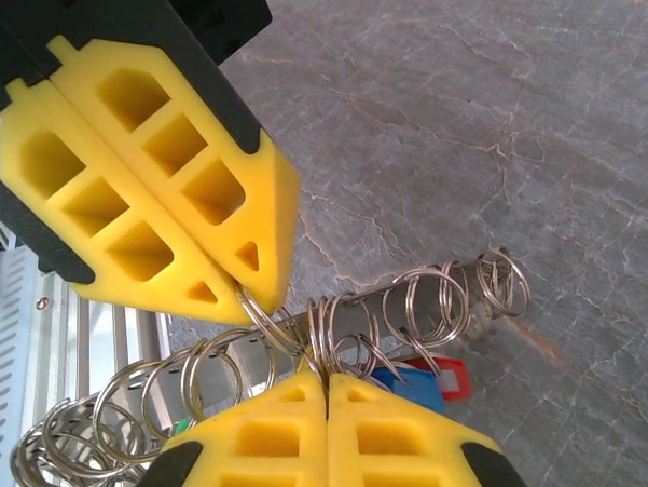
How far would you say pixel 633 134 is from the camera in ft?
0.78

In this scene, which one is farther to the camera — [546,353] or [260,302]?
[546,353]

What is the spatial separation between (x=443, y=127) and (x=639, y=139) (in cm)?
11.3

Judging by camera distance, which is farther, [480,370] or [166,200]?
[480,370]

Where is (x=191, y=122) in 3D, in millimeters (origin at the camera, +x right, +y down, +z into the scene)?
(-26, -23, 82)

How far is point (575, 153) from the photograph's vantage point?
244 mm

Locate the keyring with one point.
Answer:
(412, 306)

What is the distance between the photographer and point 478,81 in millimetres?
300

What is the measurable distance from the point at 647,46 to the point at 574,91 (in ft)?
0.18

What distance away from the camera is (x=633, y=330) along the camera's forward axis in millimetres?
188

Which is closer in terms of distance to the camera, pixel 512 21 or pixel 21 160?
pixel 21 160

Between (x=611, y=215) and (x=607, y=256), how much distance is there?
0.03m

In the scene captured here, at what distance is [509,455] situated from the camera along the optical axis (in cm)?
18.0

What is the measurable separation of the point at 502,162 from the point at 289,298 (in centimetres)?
15.6

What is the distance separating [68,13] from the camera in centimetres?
7.5

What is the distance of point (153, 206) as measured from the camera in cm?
8.4

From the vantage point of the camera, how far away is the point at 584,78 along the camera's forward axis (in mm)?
270

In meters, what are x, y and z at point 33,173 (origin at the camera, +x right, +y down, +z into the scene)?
(-0.056, -0.014, 0.082)
